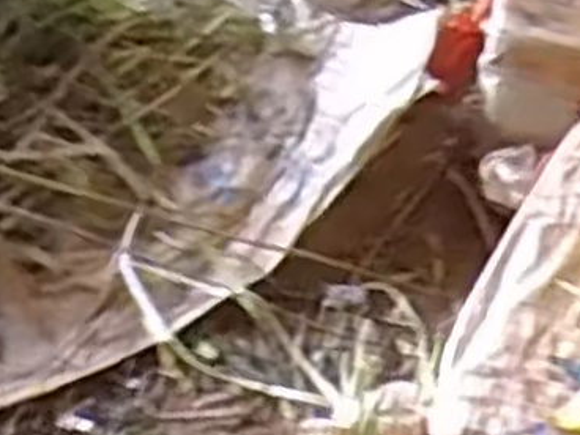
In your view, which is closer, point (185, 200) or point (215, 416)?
point (215, 416)

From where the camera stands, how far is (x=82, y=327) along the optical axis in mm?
1010

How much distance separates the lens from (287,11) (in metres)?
1.377

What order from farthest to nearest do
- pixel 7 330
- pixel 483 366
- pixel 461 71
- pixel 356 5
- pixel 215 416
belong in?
1. pixel 356 5
2. pixel 461 71
3. pixel 7 330
4. pixel 215 416
5. pixel 483 366

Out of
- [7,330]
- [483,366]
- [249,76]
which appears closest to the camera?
[483,366]

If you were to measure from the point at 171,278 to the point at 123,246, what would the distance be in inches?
2.16

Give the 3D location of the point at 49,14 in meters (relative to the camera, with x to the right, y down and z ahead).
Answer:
(-0.255, -0.216, 1.255)

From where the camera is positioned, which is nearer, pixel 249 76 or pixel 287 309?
pixel 287 309

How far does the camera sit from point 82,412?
944 millimetres

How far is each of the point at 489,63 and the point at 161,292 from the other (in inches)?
13.60

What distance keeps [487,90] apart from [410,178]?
170 millimetres

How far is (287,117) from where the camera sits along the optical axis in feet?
3.928

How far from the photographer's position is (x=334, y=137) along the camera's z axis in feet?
3.436

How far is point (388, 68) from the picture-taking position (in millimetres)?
1107

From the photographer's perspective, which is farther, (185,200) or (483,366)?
(185,200)

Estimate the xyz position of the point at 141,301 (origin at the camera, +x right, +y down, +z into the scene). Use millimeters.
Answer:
(-128, 73, 1014)

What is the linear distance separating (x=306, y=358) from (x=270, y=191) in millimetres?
223

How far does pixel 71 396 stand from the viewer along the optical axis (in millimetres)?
960

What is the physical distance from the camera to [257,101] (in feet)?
4.020

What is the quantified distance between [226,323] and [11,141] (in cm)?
31.2

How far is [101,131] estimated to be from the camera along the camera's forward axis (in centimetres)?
117.9

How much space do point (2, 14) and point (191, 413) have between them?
514 millimetres

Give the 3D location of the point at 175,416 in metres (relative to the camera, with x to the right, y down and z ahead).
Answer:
(-0.090, 0.158, 0.931)
